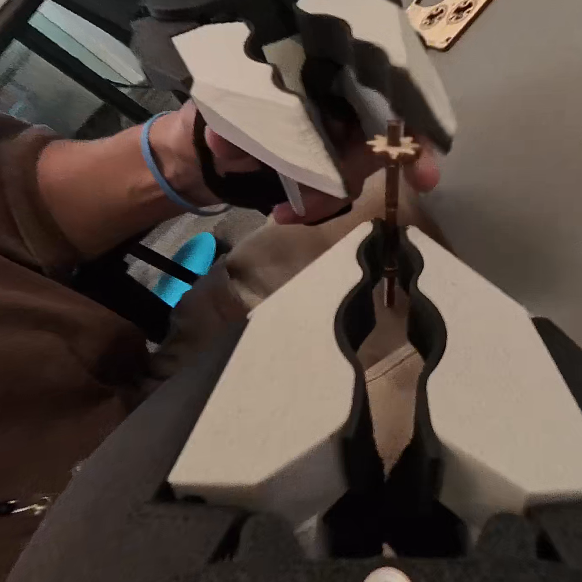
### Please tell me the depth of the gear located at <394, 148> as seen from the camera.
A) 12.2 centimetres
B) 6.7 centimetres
A) 12.2 centimetres

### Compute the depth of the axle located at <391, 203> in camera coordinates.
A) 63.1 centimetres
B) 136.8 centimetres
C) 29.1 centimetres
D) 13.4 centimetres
D) 13.4 centimetres

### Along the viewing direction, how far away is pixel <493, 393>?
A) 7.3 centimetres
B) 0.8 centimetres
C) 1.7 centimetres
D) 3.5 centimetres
A) 7.3 centimetres

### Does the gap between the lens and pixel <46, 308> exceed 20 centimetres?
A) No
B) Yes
B) Yes

